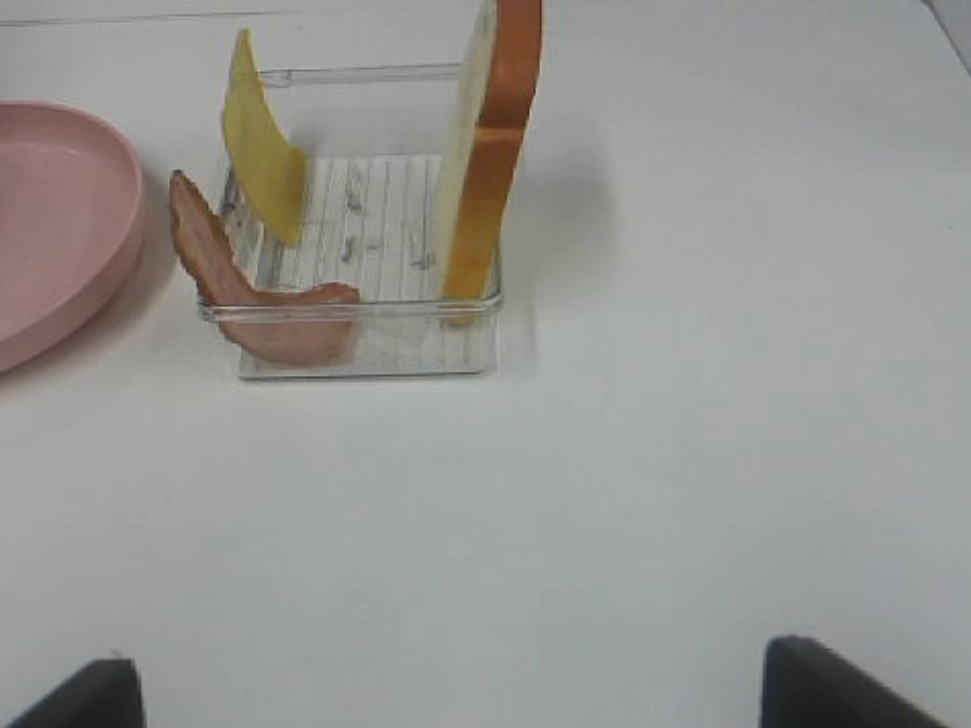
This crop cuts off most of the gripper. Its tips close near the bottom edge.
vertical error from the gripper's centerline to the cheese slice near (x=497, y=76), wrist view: 0.066 meters up
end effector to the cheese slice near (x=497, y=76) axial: 0.333 meters
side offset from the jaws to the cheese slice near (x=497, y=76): 0.029 meters right
